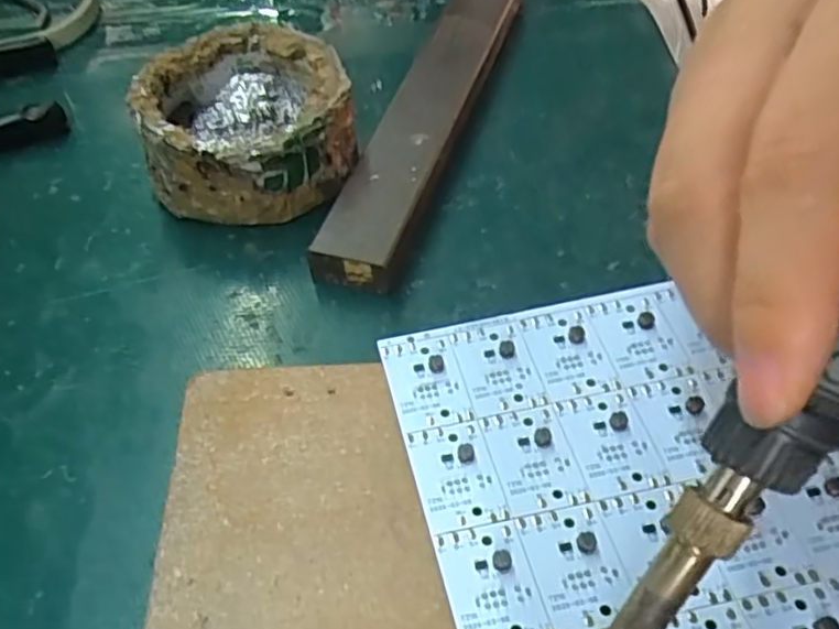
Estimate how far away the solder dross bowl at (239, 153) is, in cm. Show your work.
Endpoints: (126, 104), (354, 104)
Actual size: about 9.1 cm
Apparent size = 354 - 126 = 228 px
Focal length: about 720 px
Depth = focal length * actual size / apparent size = 720 * 9.1 / 228 = 28.7 cm
